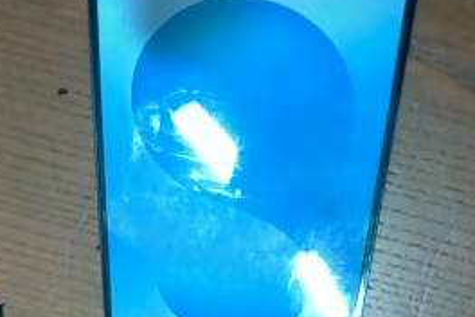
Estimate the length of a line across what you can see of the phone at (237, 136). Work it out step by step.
Real size ~ 7.5 cm
Endpoints: (96, 122), (388, 151)
Size in pixels = sqrt((388 - 96)**2 + (151 - 122)**2) = 293 px
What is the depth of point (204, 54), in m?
0.140
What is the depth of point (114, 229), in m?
0.163
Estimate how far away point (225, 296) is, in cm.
16.8
